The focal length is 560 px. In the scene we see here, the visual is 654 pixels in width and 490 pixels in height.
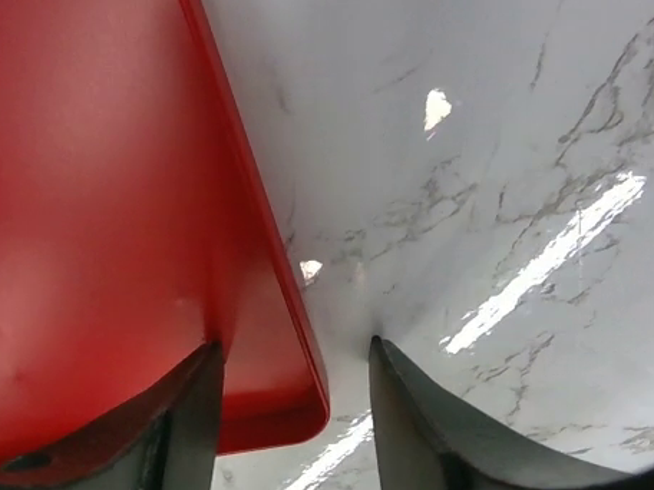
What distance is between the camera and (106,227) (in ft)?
0.417

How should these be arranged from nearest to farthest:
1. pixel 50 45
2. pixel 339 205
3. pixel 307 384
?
1. pixel 50 45
2. pixel 339 205
3. pixel 307 384

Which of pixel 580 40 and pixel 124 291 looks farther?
pixel 124 291

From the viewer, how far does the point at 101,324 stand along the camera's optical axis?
142 mm

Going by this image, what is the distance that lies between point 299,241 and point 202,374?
3.7 centimetres

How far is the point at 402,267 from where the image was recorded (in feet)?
0.448

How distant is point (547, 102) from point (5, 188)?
116 mm

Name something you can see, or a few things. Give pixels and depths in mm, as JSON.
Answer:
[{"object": "red lid", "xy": [19, 198], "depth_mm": 122}]

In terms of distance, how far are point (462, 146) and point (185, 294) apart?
0.073 meters

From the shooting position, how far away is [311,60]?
0.362 feet

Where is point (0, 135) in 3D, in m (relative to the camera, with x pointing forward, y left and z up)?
(0.115, 0.068, 0.023)

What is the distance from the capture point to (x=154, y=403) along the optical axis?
9.7 centimetres

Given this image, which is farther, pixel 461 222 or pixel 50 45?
pixel 461 222

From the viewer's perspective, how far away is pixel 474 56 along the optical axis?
11.1cm

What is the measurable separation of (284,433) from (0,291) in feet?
0.280

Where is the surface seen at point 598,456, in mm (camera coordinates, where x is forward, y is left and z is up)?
(178, -87, -68)

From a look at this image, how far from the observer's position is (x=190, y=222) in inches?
4.97

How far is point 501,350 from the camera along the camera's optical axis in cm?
15.2
